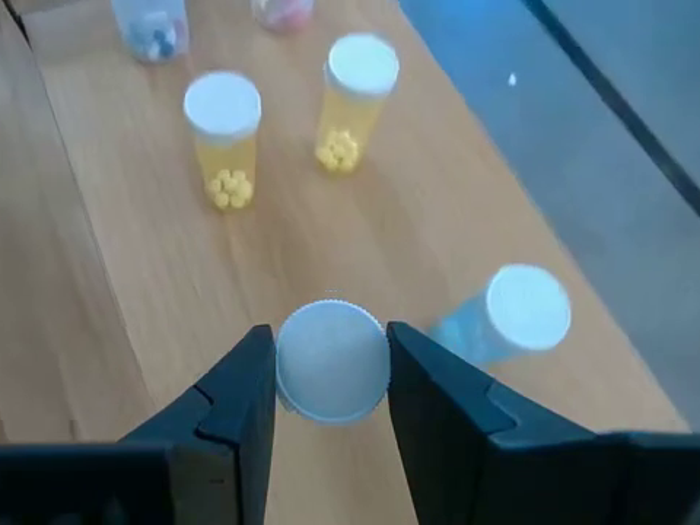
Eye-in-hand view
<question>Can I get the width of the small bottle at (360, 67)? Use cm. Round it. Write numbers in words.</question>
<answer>two centimetres</answer>
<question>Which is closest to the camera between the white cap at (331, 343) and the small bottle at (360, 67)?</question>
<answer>the white cap</answer>
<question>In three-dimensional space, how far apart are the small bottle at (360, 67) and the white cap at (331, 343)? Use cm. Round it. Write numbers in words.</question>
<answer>eleven centimetres</answer>
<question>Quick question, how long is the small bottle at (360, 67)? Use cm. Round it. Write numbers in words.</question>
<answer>six centimetres</answer>
